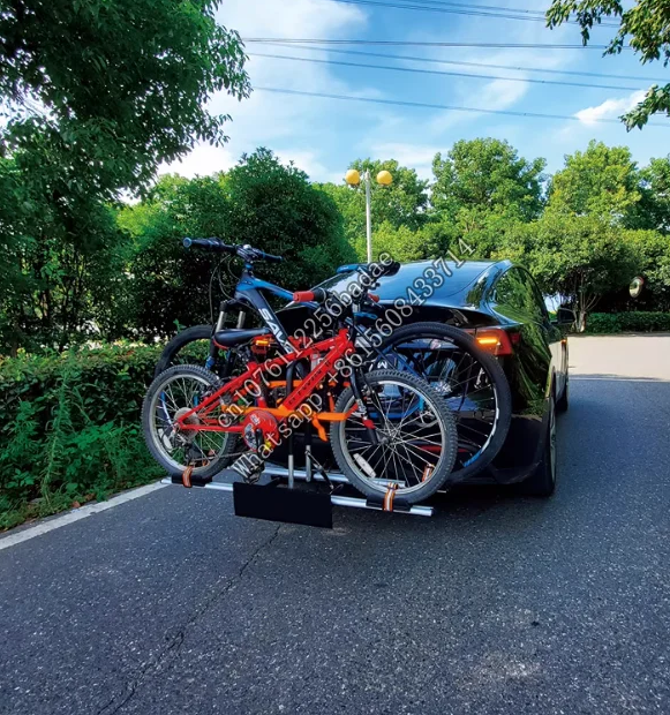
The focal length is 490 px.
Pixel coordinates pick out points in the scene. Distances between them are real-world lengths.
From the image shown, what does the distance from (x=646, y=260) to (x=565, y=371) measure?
77.7 feet

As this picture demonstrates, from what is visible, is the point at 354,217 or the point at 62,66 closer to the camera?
the point at 62,66

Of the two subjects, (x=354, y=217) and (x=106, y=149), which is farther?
(x=354, y=217)

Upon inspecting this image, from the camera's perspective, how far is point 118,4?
151 inches

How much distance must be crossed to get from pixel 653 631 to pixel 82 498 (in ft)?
11.1

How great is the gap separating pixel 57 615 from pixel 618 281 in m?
27.0

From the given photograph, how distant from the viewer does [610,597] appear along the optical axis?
2.13 metres

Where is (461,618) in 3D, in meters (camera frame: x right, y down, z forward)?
(0.52, 1.06, 2.02)

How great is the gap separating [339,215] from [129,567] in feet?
23.1

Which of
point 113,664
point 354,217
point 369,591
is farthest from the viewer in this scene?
point 354,217

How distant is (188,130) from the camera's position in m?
4.95

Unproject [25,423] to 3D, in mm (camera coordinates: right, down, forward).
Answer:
(-2141, 455, 3412)

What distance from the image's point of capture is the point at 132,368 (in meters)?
4.25

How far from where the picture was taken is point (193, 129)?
16.3ft

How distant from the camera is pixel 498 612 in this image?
6.73 ft

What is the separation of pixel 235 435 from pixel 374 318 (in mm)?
993

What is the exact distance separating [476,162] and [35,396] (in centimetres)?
4230

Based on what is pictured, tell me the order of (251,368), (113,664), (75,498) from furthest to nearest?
(75,498) → (251,368) → (113,664)

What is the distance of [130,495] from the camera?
3.55 metres

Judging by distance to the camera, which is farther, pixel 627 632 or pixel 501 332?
pixel 501 332

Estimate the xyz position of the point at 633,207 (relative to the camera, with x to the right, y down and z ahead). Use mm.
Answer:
(21837, -11037, 35117)

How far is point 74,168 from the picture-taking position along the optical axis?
4.14m

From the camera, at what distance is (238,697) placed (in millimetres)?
1659
